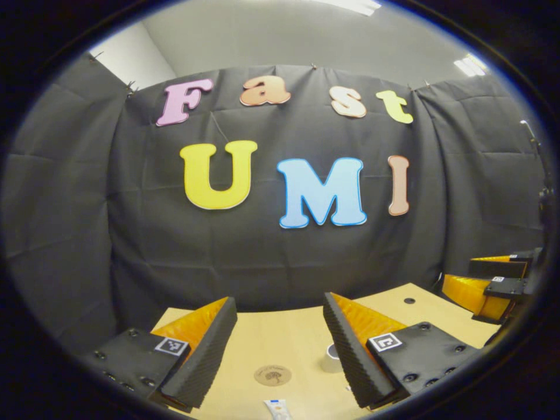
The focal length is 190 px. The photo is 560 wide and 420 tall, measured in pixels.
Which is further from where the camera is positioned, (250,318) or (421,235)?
(421,235)

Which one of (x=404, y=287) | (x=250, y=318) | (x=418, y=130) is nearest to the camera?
(x=250, y=318)

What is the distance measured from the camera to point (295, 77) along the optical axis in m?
0.887

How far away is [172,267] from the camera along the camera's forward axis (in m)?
0.723

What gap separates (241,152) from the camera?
79.8cm

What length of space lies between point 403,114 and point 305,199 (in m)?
0.991

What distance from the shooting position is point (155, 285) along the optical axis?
69.3cm

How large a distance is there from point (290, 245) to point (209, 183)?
47.9 centimetres

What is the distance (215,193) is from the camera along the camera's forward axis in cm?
77.0

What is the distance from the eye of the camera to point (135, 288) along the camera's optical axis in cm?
66.2

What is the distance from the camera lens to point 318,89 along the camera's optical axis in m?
0.873

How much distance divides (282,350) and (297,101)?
1.248 m

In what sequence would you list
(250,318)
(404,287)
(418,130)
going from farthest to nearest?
(418,130), (404,287), (250,318)

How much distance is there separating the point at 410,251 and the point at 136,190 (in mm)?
1529

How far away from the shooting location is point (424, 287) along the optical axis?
887 millimetres

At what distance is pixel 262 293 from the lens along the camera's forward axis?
786mm

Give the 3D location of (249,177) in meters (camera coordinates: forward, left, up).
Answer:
(0.790, 0.131, 0.164)

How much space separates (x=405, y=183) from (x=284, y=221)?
699 mm

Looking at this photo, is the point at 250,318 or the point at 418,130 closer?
the point at 250,318

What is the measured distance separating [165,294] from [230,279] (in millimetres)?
368

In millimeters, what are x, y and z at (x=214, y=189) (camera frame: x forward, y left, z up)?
(784, 293, 105)

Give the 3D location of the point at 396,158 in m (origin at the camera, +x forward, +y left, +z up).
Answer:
(0.815, -0.629, 0.316)

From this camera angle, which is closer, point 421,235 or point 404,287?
point 404,287
